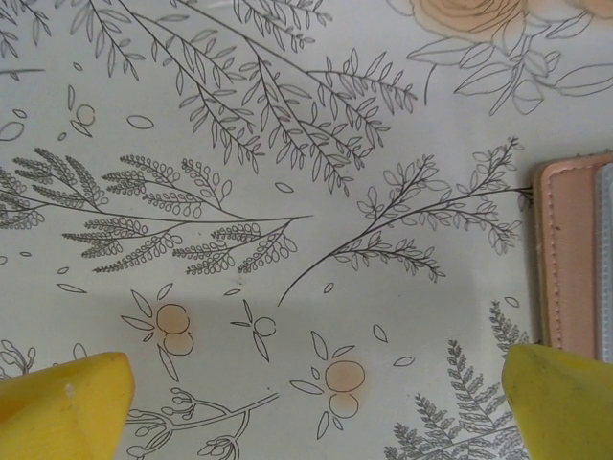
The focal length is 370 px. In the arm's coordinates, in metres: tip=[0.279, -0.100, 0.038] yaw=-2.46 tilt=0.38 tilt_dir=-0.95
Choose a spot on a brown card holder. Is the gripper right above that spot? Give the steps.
Brown card holder: pixel (565, 194)
Going straight down, the gripper lands at: (314, 333)
Gap right in the picture ≈ 0.077 m
Gap up in the picture ≈ 0.043 m
Picture right, in the arm's axes = (cos(yaw), sin(yaw)) = (cos(-2.46), sin(-2.46)) = (-0.777, -0.630)
Picture up, in the arm's axes = (-sin(yaw), cos(yaw)) = (0.630, -0.777)
Move = gap right * picture right + gap up * picture up = 0.077 * (-0.777, -0.630) + 0.043 * (0.630, -0.777) = (-0.033, -0.082) m
New position = tip + move = (0.279, -0.100) + (-0.033, -0.082) = (0.246, -0.182) m
Distance to move = sqrt((-0.033)^2 + (-0.082)^2) = 0.088 m
Lined up (within 0.02 m)? 0.088 >= 0.02, so no
